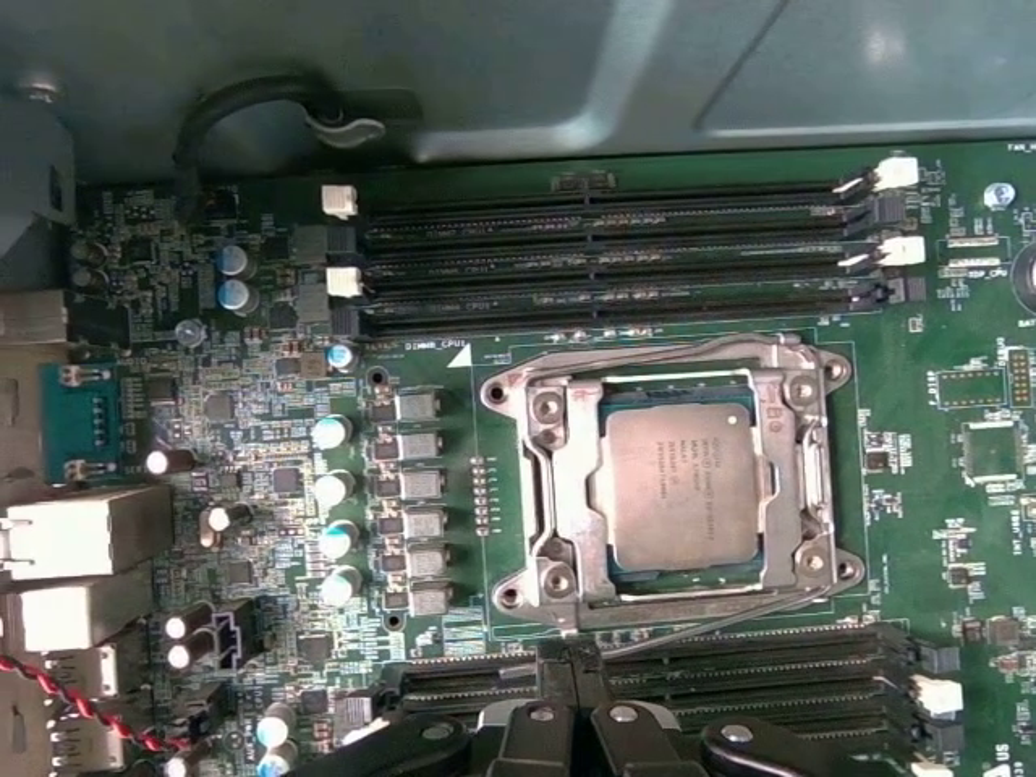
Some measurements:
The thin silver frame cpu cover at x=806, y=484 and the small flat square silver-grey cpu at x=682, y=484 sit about 0.035 meters from each other.
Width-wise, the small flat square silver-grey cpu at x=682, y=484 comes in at 0.044 meters.
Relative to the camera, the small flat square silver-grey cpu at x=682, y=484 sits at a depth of 0.169 meters.
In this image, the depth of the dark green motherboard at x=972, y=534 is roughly 0.180 meters.
